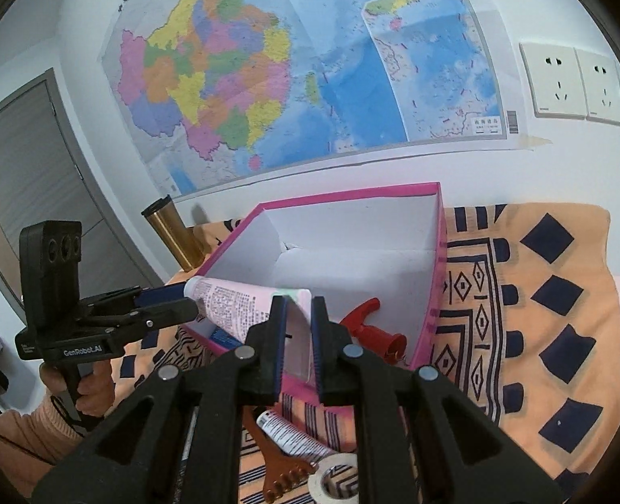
**How far does the spot at pixel [379, 342] sit from the spot at pixel [145, 174], in millimetres? Roughly is fine.**
882 mm

**Is the spot at pixel [335, 67] nearer to the camera than the spot at pixel [115, 221], or the other way round?**
the spot at pixel [335, 67]

**So how far away from us is the spot at pixel [379, 342] in this picture, in millimetres? Roughly is fine.**
222 mm

**Could you work out the distance between the spot at pixel [335, 67] and the spot at pixel [115, 221], in millimetres? Roughly is fine.**
1488 mm

**distance the spot at pixel [421, 90] and the spot at pixel [304, 140]
Give it in millimetres. Roughly is fine.**
190 mm

**Is the spot at pixel [304, 140] further back in the scene than the spot at pixel [421, 90]? Return a boolean.**
true

**I'm trying to figure out if the spot at pixel [145, 174] or the spot at pixel [397, 248] is closer to the camera. Which?**
the spot at pixel [397, 248]

